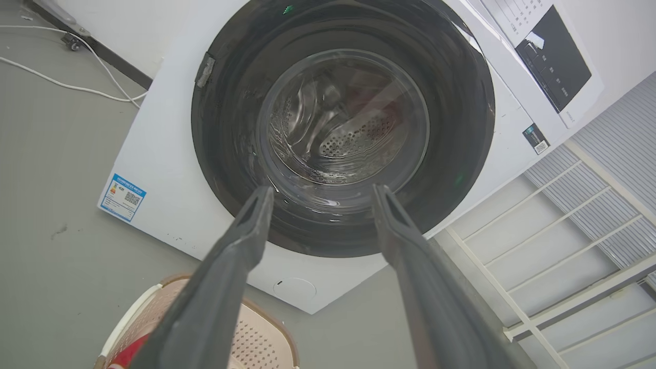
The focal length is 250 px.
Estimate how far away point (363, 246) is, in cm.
52.0
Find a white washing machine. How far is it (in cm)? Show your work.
Pixel: (322, 98)
Endpoints: (179, 34), (496, 189)
Size in pixels = sqrt((496 - 179)**2 + (189 - 34)**2) = 353 px
Actual size ~ 60.6 cm
Distance from the camera = focal length * actual size / size in pixels = 250 * 60.6 / 353 = 42.9 cm
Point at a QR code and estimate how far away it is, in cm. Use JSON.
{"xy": [130, 198], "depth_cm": 52.3}
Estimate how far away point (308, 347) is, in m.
0.68
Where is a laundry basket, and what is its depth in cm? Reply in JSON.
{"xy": [263, 350], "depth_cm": 50.7}
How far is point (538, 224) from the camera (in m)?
1.37
